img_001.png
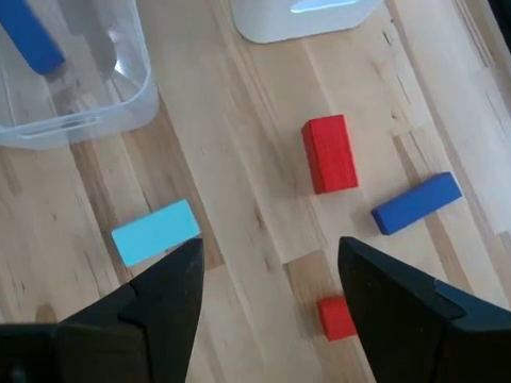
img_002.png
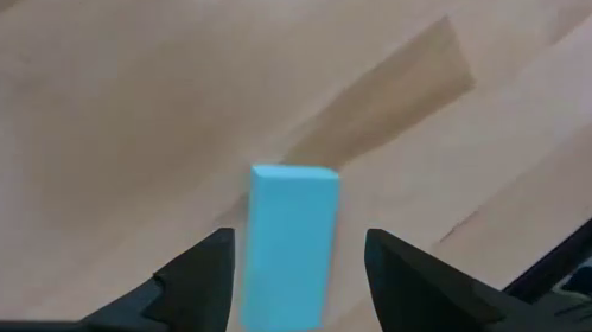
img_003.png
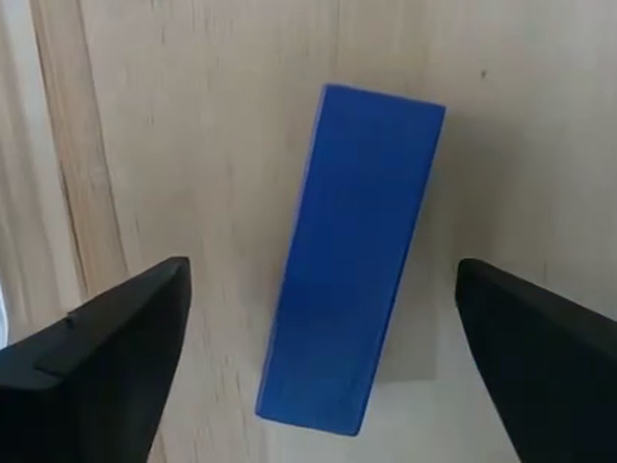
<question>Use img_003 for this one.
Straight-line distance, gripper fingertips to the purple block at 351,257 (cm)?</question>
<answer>1.3 centimetres</answer>
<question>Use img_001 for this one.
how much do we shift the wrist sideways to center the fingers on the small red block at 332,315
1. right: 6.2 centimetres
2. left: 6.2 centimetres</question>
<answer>1.</answer>
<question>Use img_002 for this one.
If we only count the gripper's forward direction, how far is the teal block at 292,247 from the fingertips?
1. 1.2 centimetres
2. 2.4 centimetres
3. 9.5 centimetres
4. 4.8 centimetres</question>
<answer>2.</answer>
